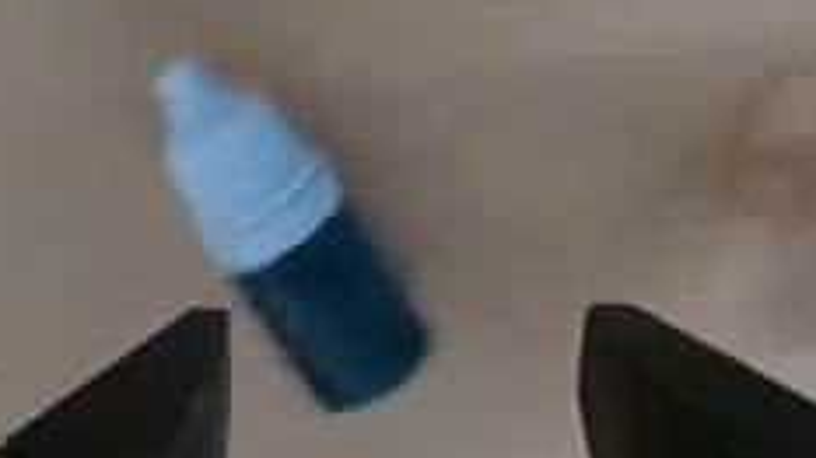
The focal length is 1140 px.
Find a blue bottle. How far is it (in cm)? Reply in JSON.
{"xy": [253, 180], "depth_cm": 13.9}
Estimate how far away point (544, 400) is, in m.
0.172
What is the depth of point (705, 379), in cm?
8.5
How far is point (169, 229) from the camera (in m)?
0.156
